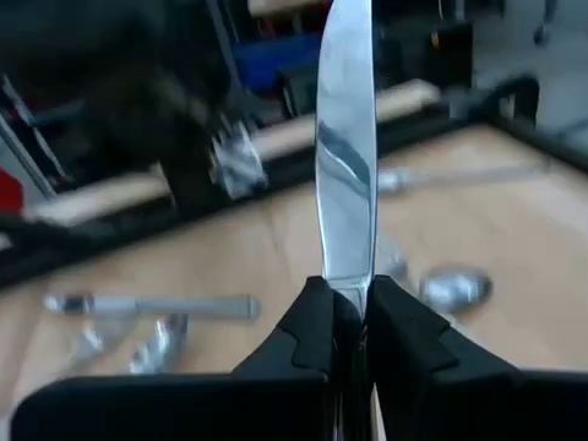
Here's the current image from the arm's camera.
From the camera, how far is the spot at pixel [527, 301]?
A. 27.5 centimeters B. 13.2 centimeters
A
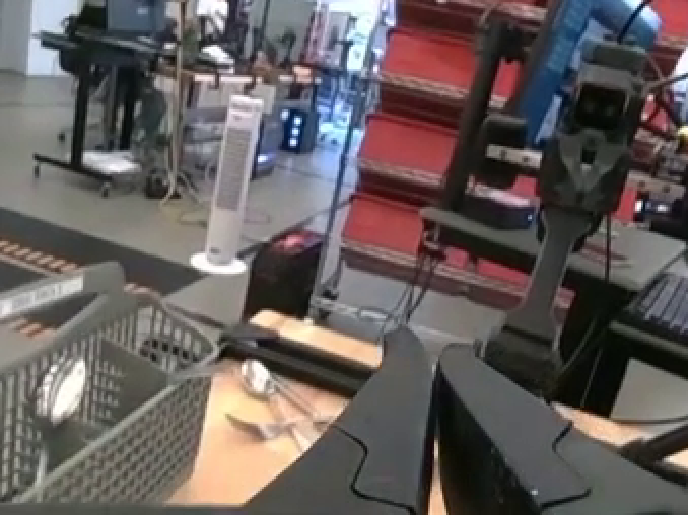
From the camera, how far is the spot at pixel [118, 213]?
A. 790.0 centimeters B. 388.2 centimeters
B
